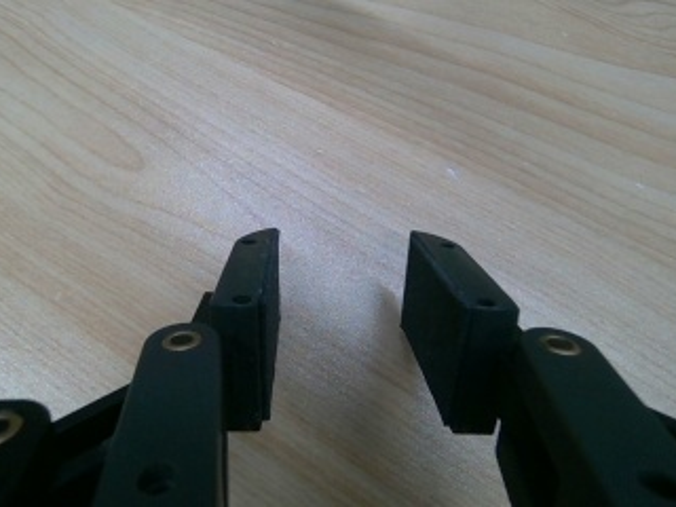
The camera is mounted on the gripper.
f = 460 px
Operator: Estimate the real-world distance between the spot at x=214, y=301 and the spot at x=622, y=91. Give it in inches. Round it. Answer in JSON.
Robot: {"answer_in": 6}
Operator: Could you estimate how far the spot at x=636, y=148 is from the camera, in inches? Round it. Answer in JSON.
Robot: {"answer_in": 6}
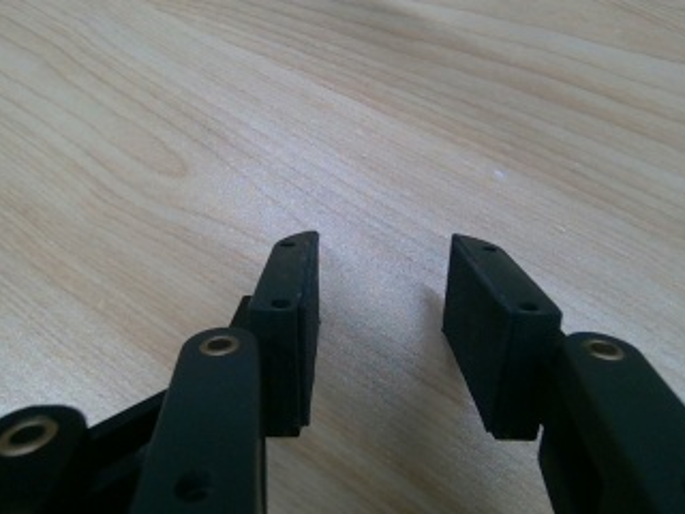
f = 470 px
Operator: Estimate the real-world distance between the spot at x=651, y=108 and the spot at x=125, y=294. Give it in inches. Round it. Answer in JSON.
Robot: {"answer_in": 6}
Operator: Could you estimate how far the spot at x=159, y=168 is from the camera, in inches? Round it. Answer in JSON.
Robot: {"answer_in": 5}
